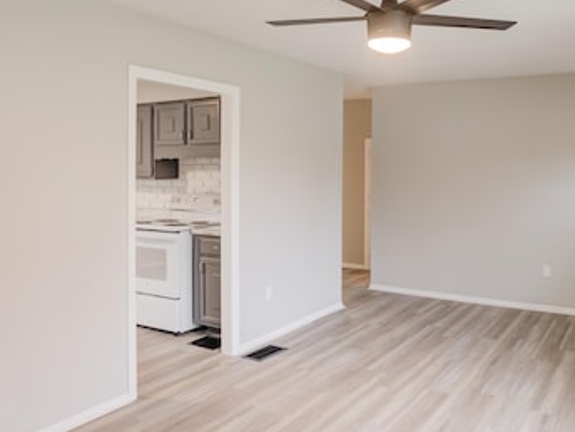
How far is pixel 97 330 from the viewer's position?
3344 mm

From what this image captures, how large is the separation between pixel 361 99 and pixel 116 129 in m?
4.62

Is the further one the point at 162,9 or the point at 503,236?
the point at 503,236

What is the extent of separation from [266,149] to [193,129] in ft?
3.63

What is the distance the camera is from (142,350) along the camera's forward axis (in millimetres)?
4499

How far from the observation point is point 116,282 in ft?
11.2

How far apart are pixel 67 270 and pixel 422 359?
255 cm

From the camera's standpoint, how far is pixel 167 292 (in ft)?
16.0

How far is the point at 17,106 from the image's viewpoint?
2.86 metres

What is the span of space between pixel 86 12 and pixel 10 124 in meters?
0.77

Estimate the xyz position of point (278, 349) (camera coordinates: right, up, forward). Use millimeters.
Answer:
(-42, -1060, 4400)

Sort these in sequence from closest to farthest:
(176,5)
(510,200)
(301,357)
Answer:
(176,5), (301,357), (510,200)

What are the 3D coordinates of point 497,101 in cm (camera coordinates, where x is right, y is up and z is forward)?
(227, 123, 522)

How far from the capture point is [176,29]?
3585mm

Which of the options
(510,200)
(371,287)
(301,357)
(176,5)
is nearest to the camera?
(176,5)

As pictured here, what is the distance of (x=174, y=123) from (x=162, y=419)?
2979 millimetres

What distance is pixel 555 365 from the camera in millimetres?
3740

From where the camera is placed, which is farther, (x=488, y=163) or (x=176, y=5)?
(x=488, y=163)

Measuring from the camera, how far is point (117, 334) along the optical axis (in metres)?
3.46

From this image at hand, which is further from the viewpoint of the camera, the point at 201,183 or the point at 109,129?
the point at 201,183

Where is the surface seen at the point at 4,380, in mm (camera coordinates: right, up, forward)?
(-1376, -800, 2957)

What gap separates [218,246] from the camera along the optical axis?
4667mm

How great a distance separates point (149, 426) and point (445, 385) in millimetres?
1857
